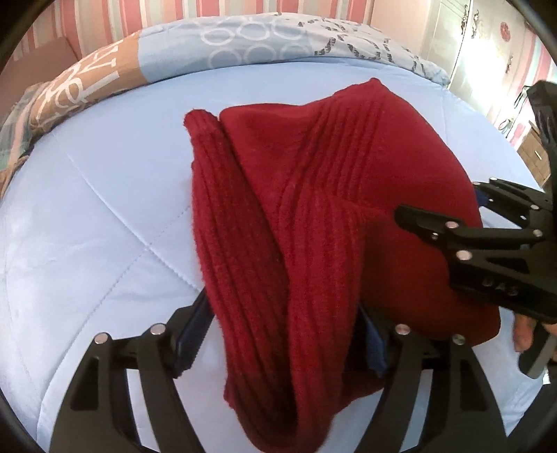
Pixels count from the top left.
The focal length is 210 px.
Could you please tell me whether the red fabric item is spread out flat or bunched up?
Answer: The red fabric item is bunched up.
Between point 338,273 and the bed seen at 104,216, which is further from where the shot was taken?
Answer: the bed seen at 104,216
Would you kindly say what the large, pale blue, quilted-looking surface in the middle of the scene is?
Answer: A bed
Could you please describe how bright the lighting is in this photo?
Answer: Bright and well lit
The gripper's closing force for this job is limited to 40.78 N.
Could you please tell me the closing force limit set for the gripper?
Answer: The gripper's closing force is limited to 40.78 N.
